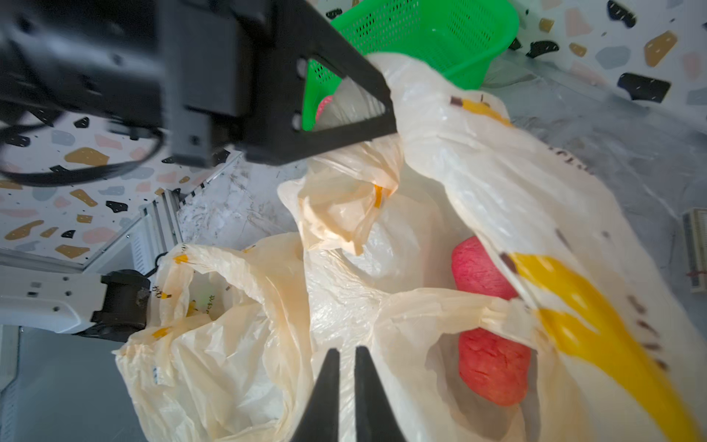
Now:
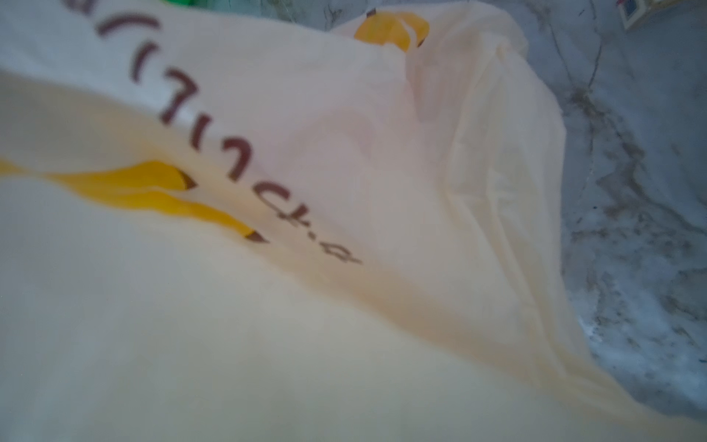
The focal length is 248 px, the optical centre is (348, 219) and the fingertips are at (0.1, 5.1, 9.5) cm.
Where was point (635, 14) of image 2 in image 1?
[696, 288]
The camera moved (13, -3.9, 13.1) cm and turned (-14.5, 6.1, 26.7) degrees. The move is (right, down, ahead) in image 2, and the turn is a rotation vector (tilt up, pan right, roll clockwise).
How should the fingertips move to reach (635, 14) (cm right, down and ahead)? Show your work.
In image 1: (696, 288)
Lens distortion: small, but non-square pixels can throw off triangulation
Depth by eye ≈ 15.9 cm
Right of the camera ≈ 18.5 cm
Down from the camera ≈ -12.3 cm
Offset = (right, down, depth) - fingertips = (18.5, -12.3, 15.9) - (0.1, 5.1, 9.5) = (18.4, -17.4, 6.4) cm
Between the fingers? no
